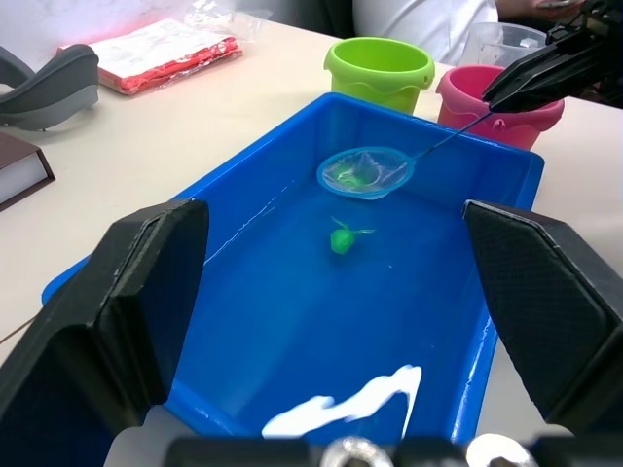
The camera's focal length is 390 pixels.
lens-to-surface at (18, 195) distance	34.5 centimeters.
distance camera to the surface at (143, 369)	6.4 centimeters.
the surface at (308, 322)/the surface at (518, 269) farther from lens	The surface at (308, 322).
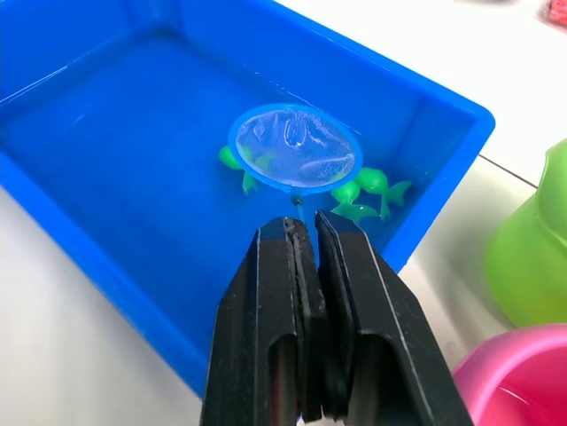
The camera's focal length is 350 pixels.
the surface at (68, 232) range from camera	14.1 centimeters.
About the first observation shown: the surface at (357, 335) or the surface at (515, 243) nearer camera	The surface at (515, 243).
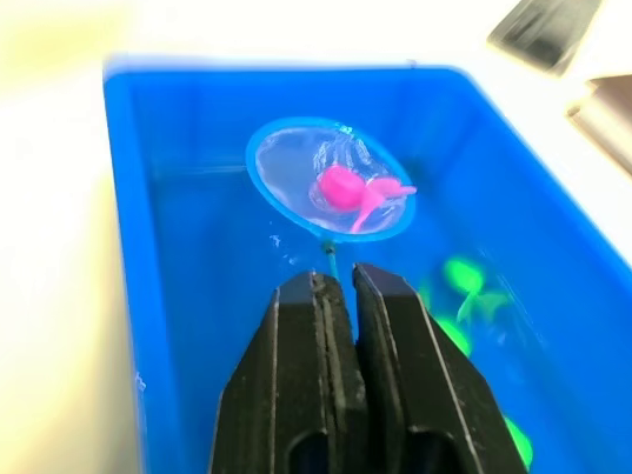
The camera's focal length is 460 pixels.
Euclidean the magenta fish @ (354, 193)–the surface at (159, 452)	13.7 centimeters.
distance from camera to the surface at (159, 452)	11.1 centimeters.
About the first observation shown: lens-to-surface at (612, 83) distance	24.0 centimeters.
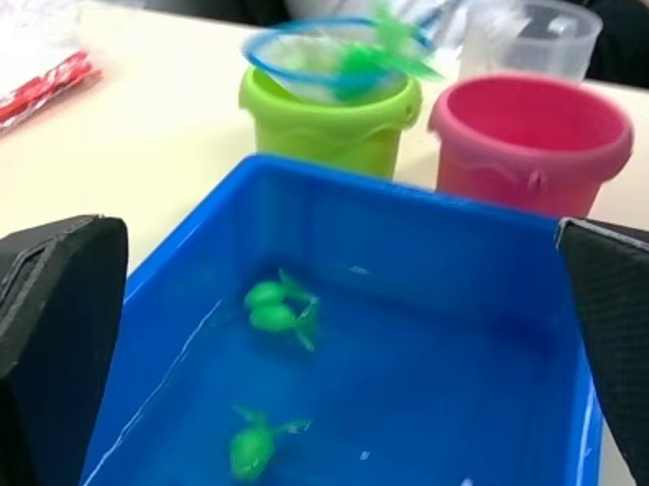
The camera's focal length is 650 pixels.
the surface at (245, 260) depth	35.6 centimeters.
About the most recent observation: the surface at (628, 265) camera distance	8.1 centimeters.
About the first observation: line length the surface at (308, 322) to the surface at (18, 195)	29.2 centimeters.
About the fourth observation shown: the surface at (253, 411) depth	29.0 centimeters.
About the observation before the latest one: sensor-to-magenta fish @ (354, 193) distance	21.3 centimeters.
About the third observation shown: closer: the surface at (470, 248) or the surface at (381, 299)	The surface at (381, 299).
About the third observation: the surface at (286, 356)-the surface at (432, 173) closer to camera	The surface at (286, 356).
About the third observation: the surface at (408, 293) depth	7.6 centimeters.
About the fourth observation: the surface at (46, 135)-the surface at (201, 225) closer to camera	The surface at (201, 225).
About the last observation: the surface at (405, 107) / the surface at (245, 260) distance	13.0 centimeters.
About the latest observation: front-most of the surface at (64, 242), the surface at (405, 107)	The surface at (64, 242).
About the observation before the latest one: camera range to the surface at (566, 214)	21.4 centimeters.
